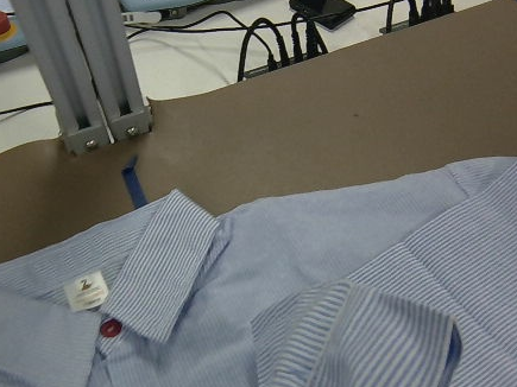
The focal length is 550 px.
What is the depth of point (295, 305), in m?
0.24
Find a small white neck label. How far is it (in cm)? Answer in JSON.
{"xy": [86, 292], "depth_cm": 35.4}
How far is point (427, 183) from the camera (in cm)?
39.2
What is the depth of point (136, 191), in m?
0.40
